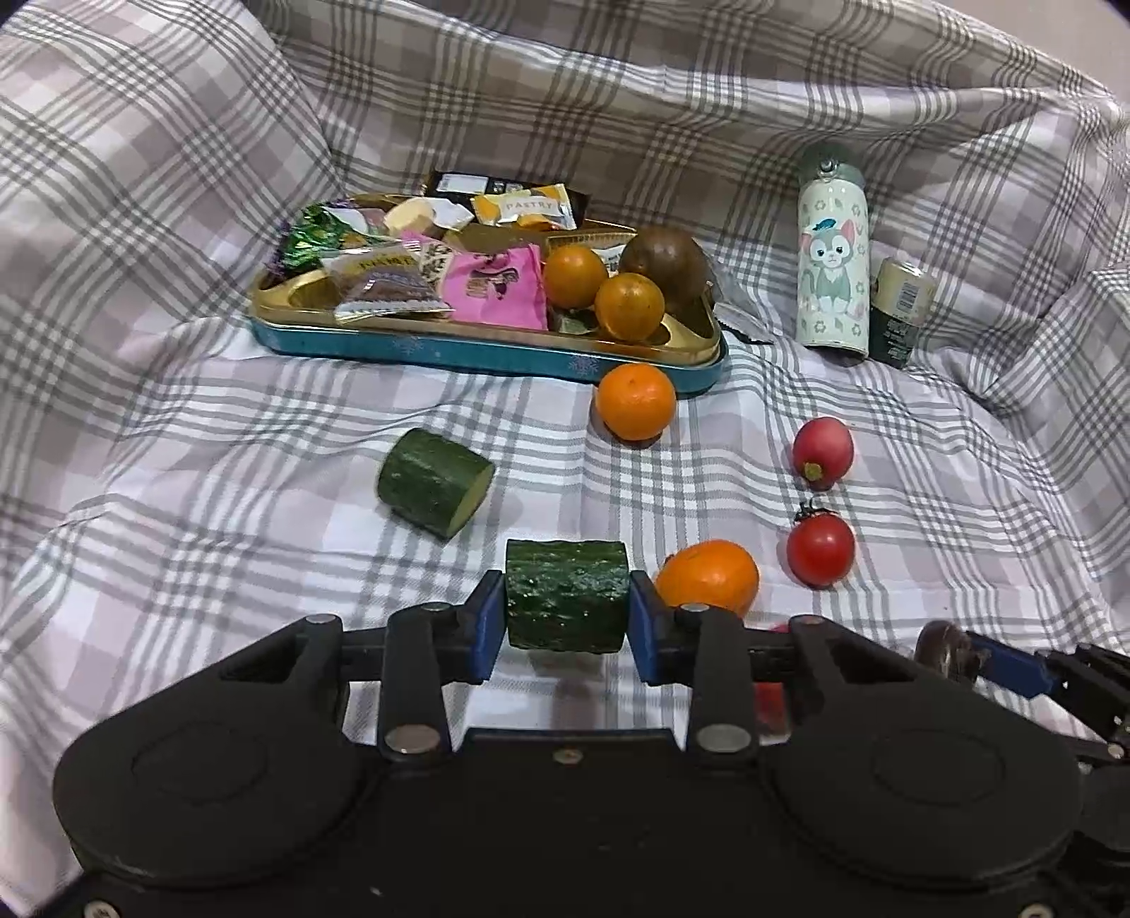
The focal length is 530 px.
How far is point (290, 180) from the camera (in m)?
0.336
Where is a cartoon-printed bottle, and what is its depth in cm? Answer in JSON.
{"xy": [834, 267], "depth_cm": 36.4}
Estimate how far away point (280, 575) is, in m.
0.183
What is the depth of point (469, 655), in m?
0.097
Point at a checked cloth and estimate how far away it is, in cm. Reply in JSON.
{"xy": [212, 438], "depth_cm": 22.4}
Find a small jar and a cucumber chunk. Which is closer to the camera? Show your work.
Small jar: pixel (900, 311), depth ≈ 37.7 cm
Cucumber chunk: pixel (567, 597), depth ≈ 13.4 cm
Comparison: 13.4 < 37.7
Closer to the camera: cucumber chunk
